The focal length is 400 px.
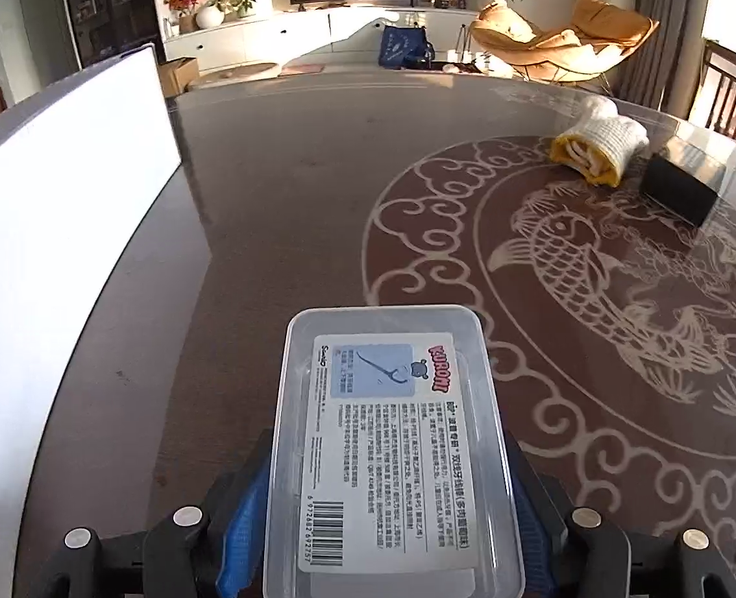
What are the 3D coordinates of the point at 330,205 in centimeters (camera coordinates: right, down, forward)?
(-2.1, -5.2, 21.9)

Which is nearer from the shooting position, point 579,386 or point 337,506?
point 337,506

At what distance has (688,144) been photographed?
244 millimetres

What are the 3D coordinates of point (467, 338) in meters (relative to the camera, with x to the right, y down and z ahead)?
(0.027, 0.011, 0.107)

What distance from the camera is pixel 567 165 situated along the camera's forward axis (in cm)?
25.7

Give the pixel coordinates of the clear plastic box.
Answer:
(391, 464)

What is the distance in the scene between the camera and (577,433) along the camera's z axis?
0.12 meters

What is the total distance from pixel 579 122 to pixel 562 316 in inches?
6.86

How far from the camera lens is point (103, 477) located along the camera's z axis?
114 mm

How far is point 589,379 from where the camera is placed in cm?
13.7

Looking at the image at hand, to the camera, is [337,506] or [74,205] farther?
[74,205]

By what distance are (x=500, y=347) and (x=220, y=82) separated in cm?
254.0

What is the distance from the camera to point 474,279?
0.17 m

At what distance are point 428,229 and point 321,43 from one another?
2.63 m

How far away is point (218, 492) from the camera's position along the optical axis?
0.257 feet

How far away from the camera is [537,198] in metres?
0.22

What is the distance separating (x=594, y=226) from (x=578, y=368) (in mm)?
108

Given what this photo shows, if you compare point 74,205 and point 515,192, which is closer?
point 74,205
